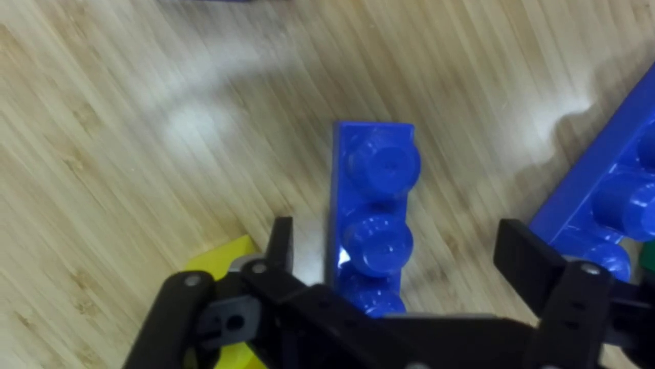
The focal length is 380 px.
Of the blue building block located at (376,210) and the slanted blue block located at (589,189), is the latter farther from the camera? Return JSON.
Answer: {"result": true}
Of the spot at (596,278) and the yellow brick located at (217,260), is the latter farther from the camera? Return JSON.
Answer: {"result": true}
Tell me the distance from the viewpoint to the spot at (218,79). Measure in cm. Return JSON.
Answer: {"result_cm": 15.5}
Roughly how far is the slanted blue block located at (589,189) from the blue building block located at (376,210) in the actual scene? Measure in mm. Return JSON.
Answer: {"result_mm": 102}
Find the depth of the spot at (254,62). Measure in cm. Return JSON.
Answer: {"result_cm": 15.6}
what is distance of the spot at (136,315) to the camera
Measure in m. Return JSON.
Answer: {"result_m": 0.171}
